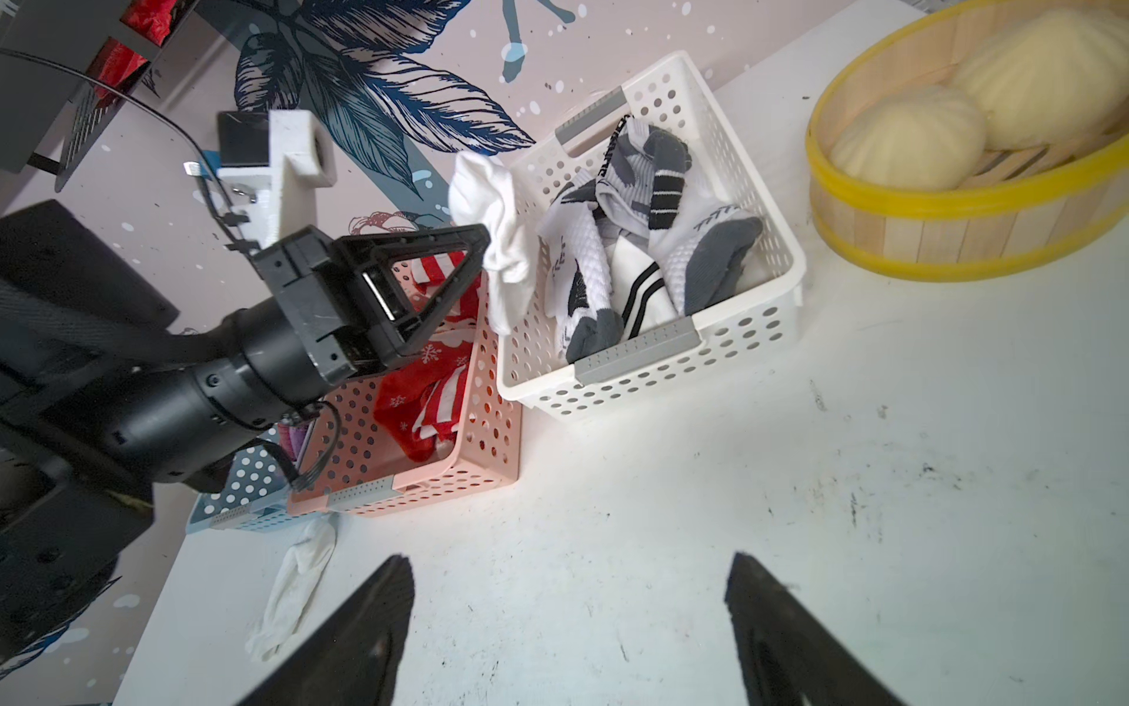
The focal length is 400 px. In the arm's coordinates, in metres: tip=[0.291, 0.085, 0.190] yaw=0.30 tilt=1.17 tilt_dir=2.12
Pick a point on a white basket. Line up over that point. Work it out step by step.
White basket: at (734, 342)
Going straight down, the gripper lands at: (728, 629)
Error right in the image ~ 0.045 m
Error up in the image ~ 0.144 m
Image right, in the arm's axes = (cos(yaw), sin(yaw)) = (cos(0.30), sin(0.30)) = (0.955, 0.296)
Image up, in the arm's axes = (-sin(yaw), cos(yaw)) = (-0.296, 0.955)
Move = error right * image right + error up * image up = 0.045 * (0.955, 0.296) + 0.144 * (-0.296, 0.955) = (0.000, 0.151) m
New position = tip + move = (0.291, 0.085) + (0.000, 0.151) = (0.291, 0.236) m
Distance to move = sqrt(0.000**2 + 0.151**2) = 0.151 m
Lined up before moving (within 0.02 m)? 0.151 >= 0.02, so no
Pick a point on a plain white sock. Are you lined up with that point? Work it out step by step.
Plain white sock: at (498, 245)
Going straight down, the gripper lands at: (728, 629)
Error right in the image ~ -0.063 m
Error up in the image ~ 0.172 m
Image right, in the arm's axes = (cos(yaw), sin(yaw)) = (cos(0.30), sin(0.30)) = (0.955, 0.296)
Image up, in the arm's axes = (-sin(yaw), cos(yaw)) = (-0.296, 0.955)
Move = error right * image right + error up * image up = -0.063 * (0.955, 0.296) + 0.172 * (-0.296, 0.955) = (-0.111, 0.146) m
New position = tip + move = (0.291, 0.085) + (-0.111, 0.146) = (0.180, 0.231) m
Distance to move = sqrt((-0.111)**2 + 0.146**2) = 0.183 m
Lined up (within 0.02 m)? 0.183 >= 0.02, so no
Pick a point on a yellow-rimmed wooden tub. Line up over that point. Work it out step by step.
Yellow-rimmed wooden tub: at (917, 201)
Going straight down, the gripper lands at: (728, 629)
Error right in the image ~ 0.152 m
Error up in the image ~ 0.174 m
Image right, in the arm's axes = (cos(yaw), sin(yaw)) = (cos(0.30), sin(0.30)) = (0.955, 0.296)
Image up, in the arm's axes = (-sin(yaw), cos(yaw)) = (-0.296, 0.955)
Move = error right * image right + error up * image up = 0.152 * (0.955, 0.296) + 0.174 * (-0.296, 0.955) = (0.094, 0.211) m
New position = tip + move = (0.291, 0.085) + (0.094, 0.211) = (0.385, 0.296) m
Distance to move = sqrt(0.094**2 + 0.211**2) = 0.231 m
Lined up before moving (within 0.02 m)? 0.231 >= 0.02, so no
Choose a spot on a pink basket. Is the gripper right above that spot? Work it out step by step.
Pink basket: at (428, 470)
Going straight down, the gripper lands at: (728, 629)
Error right in the image ~ -0.172 m
Error up in the image ~ 0.087 m
Image right, in the arm's axes = (cos(yaw), sin(yaw)) = (cos(0.30), sin(0.30)) = (0.955, 0.296)
Image up, in the arm's axes = (-sin(yaw), cos(yaw)) = (-0.296, 0.955)
Move = error right * image right + error up * image up = -0.172 * (0.955, 0.296) + 0.087 * (-0.296, 0.955) = (-0.190, 0.032) m
New position = tip + move = (0.291, 0.085) + (-0.190, 0.032) = (0.101, 0.117) m
Distance to move = sqrt((-0.190)**2 + 0.032**2) = 0.193 m
Lined up (within 0.02 m)? 0.193 >= 0.02, so no
